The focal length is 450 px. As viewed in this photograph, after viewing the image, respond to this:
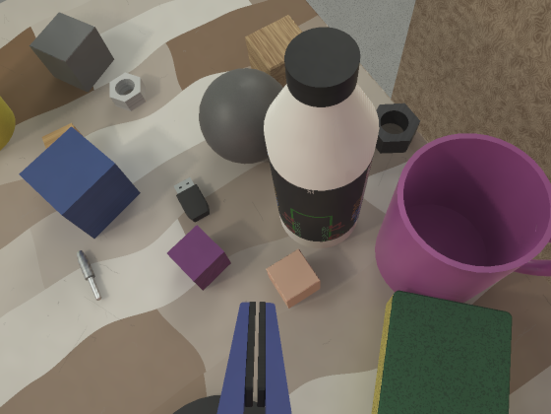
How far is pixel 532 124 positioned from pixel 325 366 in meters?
0.612

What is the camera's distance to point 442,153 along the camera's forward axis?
0.828 feet

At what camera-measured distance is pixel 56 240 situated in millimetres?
337

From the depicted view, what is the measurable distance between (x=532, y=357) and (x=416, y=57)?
743 millimetres

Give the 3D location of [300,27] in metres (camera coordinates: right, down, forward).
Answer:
(0.022, -0.156, 0.397)

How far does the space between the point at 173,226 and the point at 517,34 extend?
23.21 inches

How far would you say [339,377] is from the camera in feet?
0.933

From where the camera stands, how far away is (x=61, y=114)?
1.253 ft

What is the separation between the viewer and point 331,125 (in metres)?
0.197

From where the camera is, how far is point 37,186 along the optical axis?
0.300 metres

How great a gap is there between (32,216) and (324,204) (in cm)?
23.6

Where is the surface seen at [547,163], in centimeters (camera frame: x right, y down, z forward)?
(43.2, -6.9, 73.2)

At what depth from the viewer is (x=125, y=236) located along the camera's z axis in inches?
13.14

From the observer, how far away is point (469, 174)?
272 millimetres
